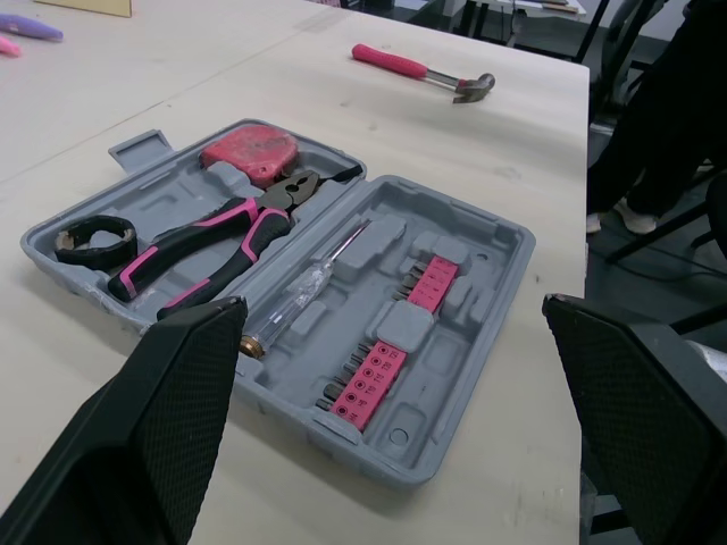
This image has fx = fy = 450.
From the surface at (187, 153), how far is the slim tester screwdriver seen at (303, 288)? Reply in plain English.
Between the surface at (187, 153) and the slim tester screwdriver seen at (303, 288), the distance is 6.1 in.
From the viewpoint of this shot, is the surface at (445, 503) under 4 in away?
No.
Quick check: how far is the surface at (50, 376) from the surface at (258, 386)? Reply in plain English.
Between the surface at (50, 376) and the surface at (258, 386), the distance is 3.8 in.
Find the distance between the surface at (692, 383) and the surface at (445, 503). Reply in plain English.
The 3D distance between the surface at (692, 383) and the surface at (445, 503) comes to 5.6 in.
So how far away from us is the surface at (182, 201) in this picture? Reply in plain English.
The surface at (182, 201) sits 11.4 in from the camera.
